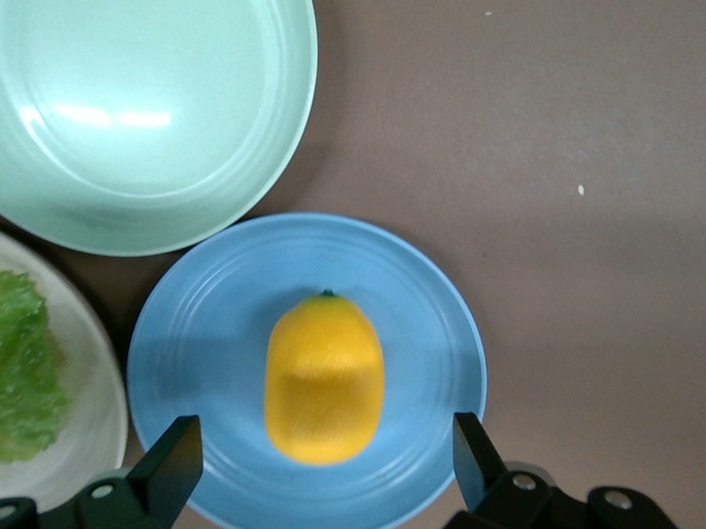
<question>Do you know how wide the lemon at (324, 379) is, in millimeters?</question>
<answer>56 mm</answer>
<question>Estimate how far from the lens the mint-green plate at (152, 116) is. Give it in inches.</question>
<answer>8.6 in</answer>
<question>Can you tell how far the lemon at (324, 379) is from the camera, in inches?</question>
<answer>7.6 in</answer>
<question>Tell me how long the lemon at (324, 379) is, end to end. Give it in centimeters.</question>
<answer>8.3 cm</answer>
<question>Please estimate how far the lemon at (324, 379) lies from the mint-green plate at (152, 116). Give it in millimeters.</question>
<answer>160 mm</answer>
